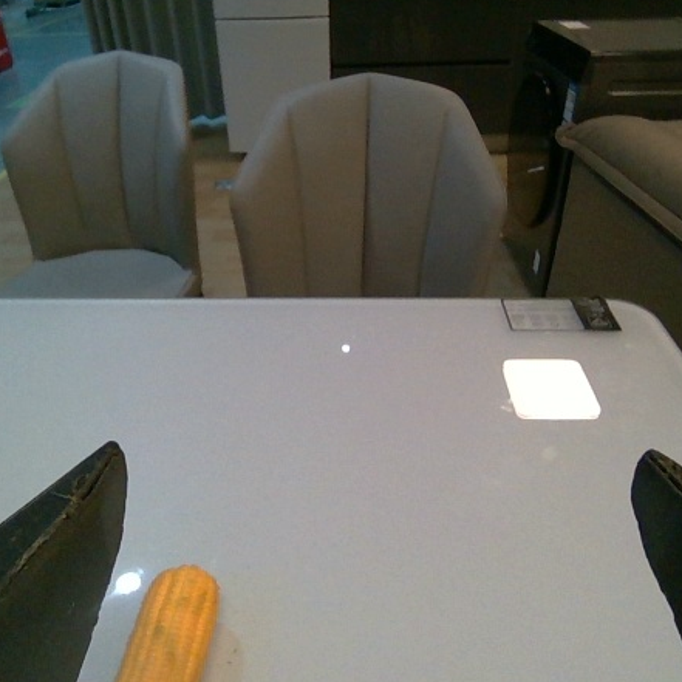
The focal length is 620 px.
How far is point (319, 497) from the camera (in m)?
0.55
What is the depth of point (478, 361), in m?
0.72
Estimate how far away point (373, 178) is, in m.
1.02
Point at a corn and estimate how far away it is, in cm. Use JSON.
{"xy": [167, 653], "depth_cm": 36.8}
